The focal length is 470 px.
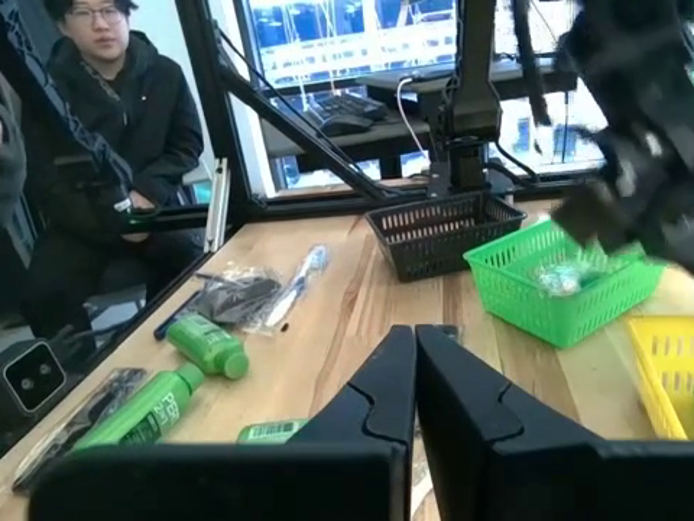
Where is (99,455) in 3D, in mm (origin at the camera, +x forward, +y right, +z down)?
(36, -18, 14)

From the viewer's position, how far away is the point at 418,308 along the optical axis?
0.442m

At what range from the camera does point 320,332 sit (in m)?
0.433

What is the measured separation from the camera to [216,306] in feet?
1.621

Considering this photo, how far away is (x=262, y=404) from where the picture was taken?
353 millimetres

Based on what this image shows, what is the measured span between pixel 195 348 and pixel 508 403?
1.225 feet

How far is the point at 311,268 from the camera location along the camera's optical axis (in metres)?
0.564

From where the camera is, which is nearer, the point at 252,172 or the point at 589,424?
the point at 589,424

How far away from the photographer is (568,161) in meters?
0.729

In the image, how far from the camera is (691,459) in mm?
33

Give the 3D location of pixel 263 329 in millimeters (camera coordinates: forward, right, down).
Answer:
(455, -78, 66)

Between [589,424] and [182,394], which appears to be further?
[182,394]

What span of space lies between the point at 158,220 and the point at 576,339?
68.8cm

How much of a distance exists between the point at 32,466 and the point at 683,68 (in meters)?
0.465

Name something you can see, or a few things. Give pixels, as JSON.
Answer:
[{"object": "dark hoodie", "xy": [122, 102]}]

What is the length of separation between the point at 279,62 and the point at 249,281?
3230 millimetres

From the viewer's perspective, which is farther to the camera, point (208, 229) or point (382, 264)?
point (208, 229)

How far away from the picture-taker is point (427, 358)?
85mm
